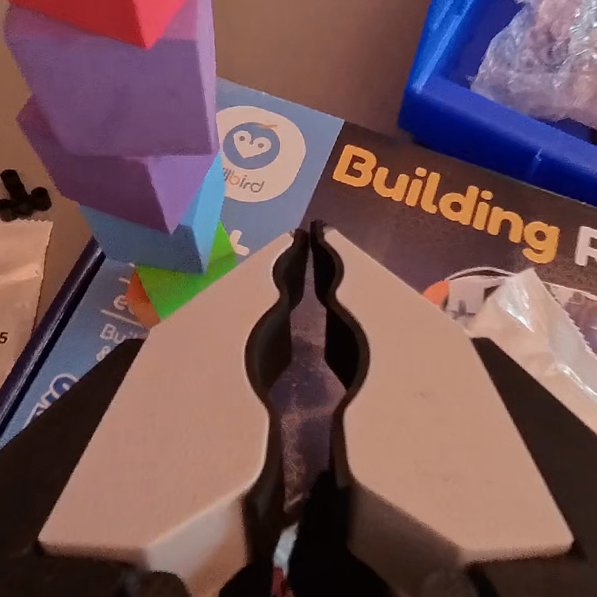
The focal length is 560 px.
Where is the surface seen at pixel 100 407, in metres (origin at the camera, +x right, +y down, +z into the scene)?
(-0.029, 0.016, 0.082)

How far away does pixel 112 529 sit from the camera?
2.60 inches

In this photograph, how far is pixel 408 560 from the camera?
0.227 ft

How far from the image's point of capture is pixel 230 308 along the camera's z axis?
0.334ft

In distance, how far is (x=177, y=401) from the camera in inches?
3.27

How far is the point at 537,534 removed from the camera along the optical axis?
0.214 feet

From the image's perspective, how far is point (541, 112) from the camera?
0.280m

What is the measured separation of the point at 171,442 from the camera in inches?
3.02

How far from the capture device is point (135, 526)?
6.6 cm

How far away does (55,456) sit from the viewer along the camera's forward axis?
0.245ft
